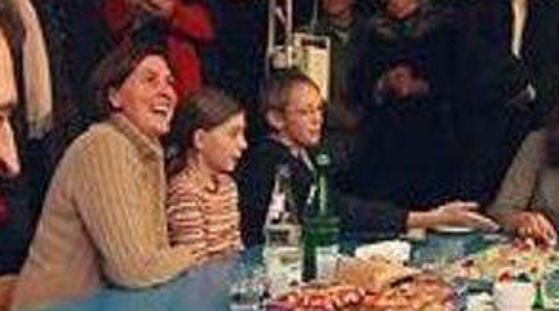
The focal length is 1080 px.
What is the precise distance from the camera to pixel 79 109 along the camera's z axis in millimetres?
3781

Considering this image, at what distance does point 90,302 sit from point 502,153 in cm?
222

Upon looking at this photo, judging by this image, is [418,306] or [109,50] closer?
[418,306]

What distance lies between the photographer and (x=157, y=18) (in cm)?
402

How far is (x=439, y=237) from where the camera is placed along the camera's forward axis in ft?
9.88

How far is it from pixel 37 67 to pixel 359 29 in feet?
4.54

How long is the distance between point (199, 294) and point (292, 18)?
2369mm

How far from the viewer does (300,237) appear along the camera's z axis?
2469 millimetres

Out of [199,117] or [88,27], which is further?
[88,27]

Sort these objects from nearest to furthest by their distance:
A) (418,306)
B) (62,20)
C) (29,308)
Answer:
(418,306), (29,308), (62,20)

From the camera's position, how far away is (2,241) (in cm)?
320

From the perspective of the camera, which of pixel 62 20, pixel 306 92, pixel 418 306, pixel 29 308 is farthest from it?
pixel 62 20

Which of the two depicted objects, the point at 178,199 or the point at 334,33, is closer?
the point at 178,199

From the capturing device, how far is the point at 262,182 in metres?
3.18

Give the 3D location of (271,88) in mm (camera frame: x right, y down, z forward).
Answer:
(-24, -203, 3281)

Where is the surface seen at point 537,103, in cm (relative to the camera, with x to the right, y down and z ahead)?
(93, -18, 391)

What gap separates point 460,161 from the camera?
4.05 meters

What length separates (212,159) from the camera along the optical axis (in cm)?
278

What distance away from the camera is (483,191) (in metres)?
4.02

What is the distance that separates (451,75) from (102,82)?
1.71 metres

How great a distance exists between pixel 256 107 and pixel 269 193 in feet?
4.16

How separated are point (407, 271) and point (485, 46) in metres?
1.96

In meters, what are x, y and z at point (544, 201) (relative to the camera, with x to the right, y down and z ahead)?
(0.79, 0.14, 3.22)
